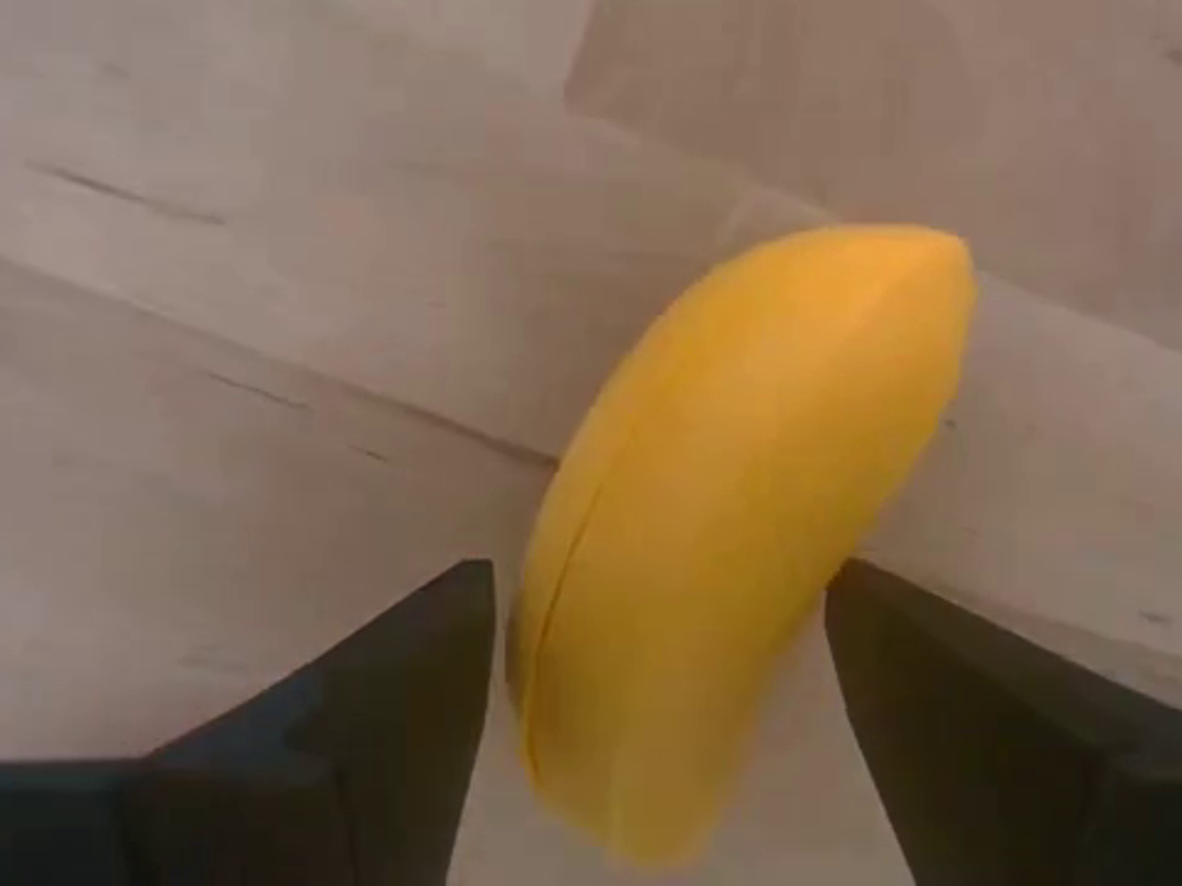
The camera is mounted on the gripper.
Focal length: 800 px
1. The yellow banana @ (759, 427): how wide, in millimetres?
38 mm.
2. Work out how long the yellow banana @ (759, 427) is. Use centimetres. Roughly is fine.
9 cm.
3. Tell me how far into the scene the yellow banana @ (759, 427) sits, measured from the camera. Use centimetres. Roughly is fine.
9 cm.
